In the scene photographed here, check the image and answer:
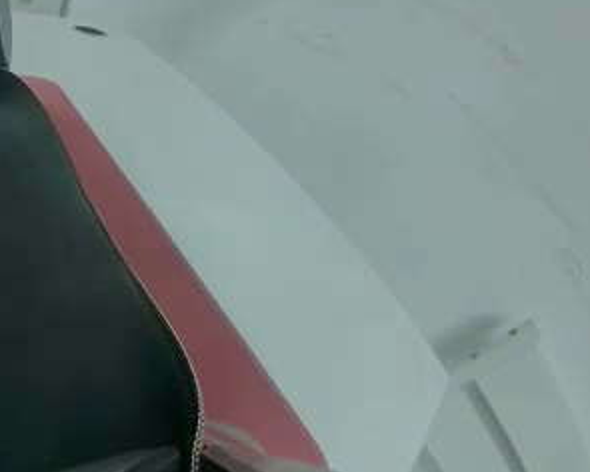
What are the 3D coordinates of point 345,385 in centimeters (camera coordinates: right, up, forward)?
(3.9, -10.1, 20.0)

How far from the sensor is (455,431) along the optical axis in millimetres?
434

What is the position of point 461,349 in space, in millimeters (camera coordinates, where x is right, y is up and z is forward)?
(278, -169, 470)

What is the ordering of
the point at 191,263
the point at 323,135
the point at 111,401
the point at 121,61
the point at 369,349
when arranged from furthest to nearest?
the point at 323,135, the point at 121,61, the point at 369,349, the point at 191,263, the point at 111,401

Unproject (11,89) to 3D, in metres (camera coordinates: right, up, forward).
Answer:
(-0.197, 0.125, 0.157)

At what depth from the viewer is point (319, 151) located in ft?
1.823

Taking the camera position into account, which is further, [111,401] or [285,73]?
[285,73]

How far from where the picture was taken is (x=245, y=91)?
1.968 feet

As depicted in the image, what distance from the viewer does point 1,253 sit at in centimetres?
9.7

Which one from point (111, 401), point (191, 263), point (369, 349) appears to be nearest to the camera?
point (111, 401)

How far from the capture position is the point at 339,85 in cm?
51.9

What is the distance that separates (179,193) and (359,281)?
0.646ft

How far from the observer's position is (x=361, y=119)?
513mm

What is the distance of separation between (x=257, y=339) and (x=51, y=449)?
5.01 inches

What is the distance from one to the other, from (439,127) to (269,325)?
0.420 metres

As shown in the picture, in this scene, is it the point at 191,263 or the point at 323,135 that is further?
the point at 323,135

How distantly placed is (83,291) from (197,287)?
7.0 cm

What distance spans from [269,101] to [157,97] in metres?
0.264

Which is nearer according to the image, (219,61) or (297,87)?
(297,87)

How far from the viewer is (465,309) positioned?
0.477 meters

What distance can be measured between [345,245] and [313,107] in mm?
302

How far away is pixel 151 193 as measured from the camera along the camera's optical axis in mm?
213

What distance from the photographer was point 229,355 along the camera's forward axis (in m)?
0.150
